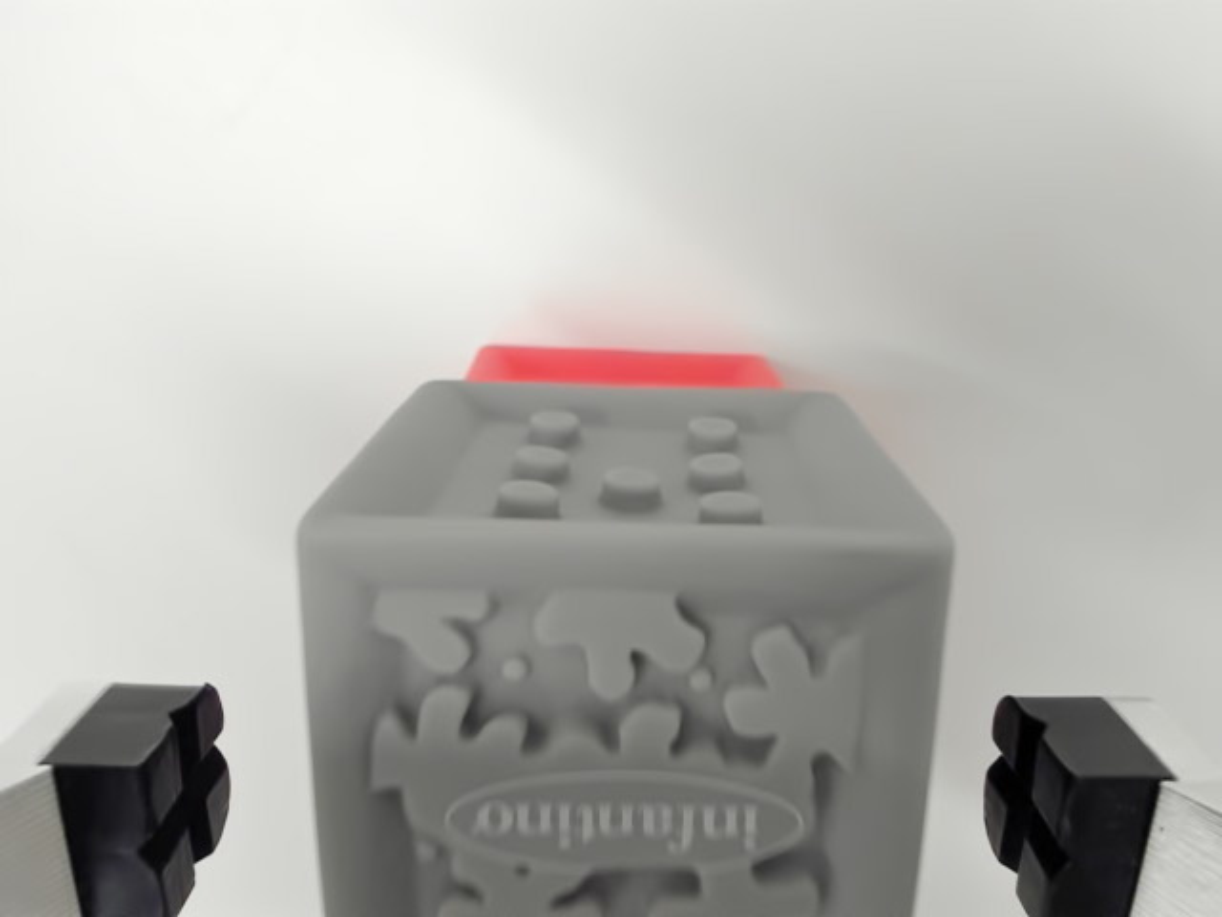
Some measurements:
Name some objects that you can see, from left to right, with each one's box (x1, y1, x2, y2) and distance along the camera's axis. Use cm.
1. gray rubber block: [300, 382, 951, 917], 8.6 cm
2. red block: [466, 346, 781, 388], 17.3 cm

